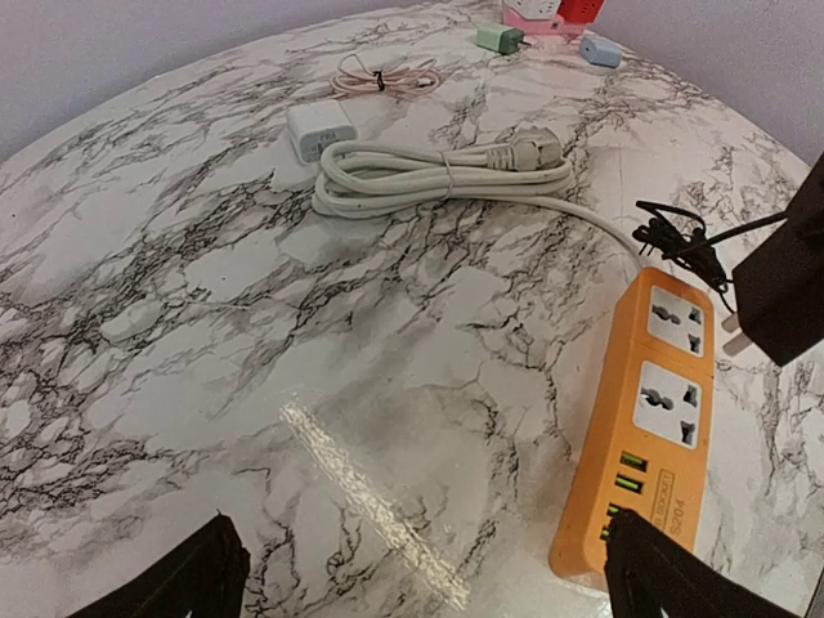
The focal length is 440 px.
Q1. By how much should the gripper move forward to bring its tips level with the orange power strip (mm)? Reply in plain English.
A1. The gripper's remaining advance to be level with the orange power strip is 53mm.

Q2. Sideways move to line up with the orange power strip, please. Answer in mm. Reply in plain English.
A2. Compared with the fingertips, the orange power strip sits off to the side by 88mm right.

